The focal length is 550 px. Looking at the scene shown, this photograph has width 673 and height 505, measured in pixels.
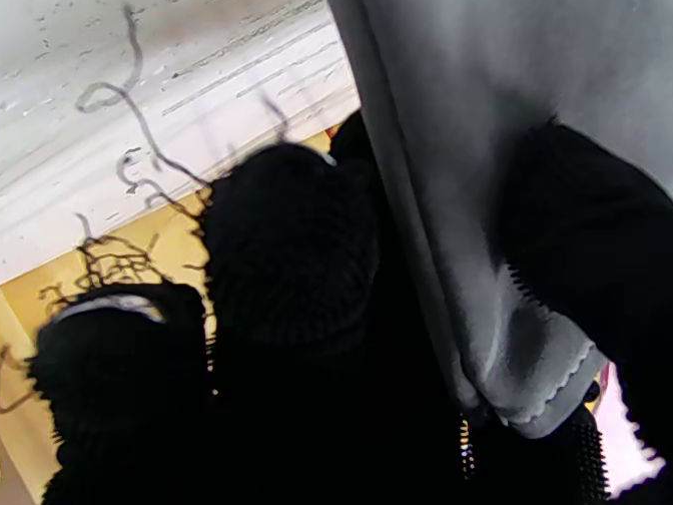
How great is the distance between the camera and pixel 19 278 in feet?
1.698

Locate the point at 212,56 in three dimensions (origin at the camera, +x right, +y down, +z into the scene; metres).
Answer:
(-0.065, -0.104, 0.300)

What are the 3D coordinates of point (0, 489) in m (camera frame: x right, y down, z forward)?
(-0.263, 0.187, 0.453)

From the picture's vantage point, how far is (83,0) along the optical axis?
19.8 cm

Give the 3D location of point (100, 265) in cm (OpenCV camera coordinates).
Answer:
(-22.2, 1.2, 54.3)

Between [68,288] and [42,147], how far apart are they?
27.2 cm

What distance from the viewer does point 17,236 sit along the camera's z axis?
15.88 inches

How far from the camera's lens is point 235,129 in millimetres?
456

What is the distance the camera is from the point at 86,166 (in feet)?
1.153

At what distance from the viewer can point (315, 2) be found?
0.312 meters

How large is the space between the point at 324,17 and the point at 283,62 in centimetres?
5.1

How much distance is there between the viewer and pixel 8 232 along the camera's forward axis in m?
0.388

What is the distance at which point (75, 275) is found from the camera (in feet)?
1.751

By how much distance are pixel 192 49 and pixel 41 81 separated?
74 mm

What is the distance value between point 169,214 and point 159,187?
0.088m

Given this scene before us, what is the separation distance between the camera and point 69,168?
0.338 meters
